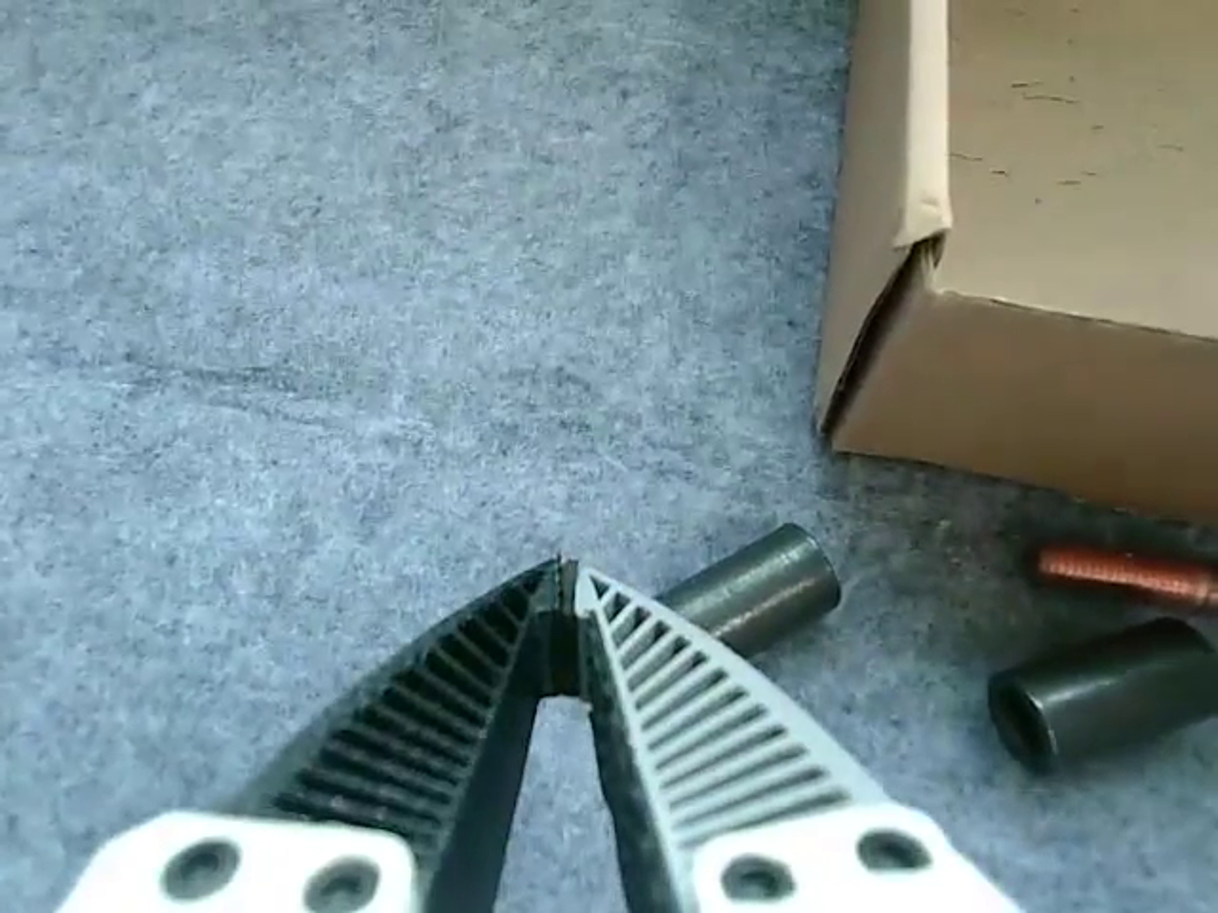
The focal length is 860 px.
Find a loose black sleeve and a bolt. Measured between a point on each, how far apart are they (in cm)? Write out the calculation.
Loose black sleeve: pixel (762, 584), depth ≈ 14.9 cm
Bolt: pixel (1127, 569), depth ≈ 15.6 cm
Offset across the image ≈ 6.8 cm
Depth offset = 15.6 - 14.9 = 0.7 cm
Total distance = sqrt(offset across the image^2 + depth offset^2) = sqrt(6.8^2 + 0.7^2) = 6.8 cm
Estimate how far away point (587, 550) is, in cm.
16.6
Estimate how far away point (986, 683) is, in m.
0.156
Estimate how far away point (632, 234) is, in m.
0.198
